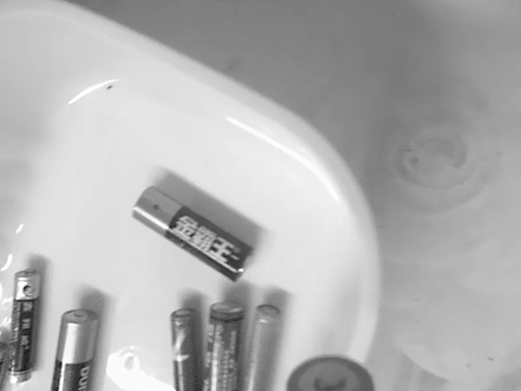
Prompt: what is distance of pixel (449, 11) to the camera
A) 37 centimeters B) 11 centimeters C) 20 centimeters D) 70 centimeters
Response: C

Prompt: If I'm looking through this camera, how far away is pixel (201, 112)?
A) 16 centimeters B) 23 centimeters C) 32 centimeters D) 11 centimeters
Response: B

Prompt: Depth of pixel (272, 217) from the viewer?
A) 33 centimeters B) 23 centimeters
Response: B

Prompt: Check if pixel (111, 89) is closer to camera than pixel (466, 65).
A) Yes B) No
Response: B

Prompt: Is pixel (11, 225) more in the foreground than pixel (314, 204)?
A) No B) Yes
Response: A

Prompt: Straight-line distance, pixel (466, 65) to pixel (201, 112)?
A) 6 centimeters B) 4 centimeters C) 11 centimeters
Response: C

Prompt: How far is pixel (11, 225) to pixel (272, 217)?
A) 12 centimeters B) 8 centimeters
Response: A

